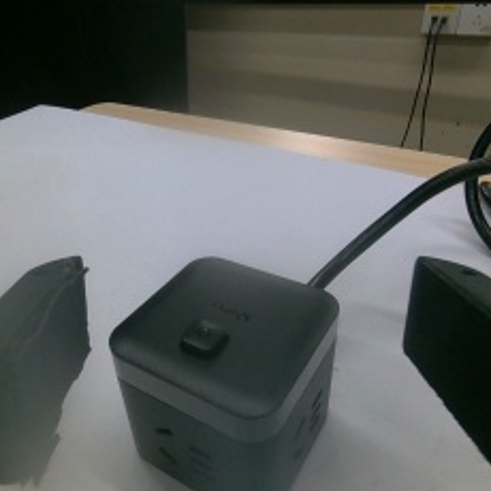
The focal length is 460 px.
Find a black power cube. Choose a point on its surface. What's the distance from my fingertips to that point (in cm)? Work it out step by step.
Where the fingertips would meet: pixel (240, 291), depth ≈ 11.2 cm
Black power cube: pixel (229, 361), depth ≈ 13.3 cm
Forward = object depth - fingertip depth = 13.3 - 11.2 = 2.1 cm
Right of the fingertips ≈ -0.1 cm
Down from the fingertips ≈ 2.2 cm
Total distance = √(forward² + right² + down²) = √(2.1² + (-0.1)² + 2.2²) = 3.0 cm
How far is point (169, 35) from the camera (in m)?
1.190
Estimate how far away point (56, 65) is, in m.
0.903
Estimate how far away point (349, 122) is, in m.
1.447
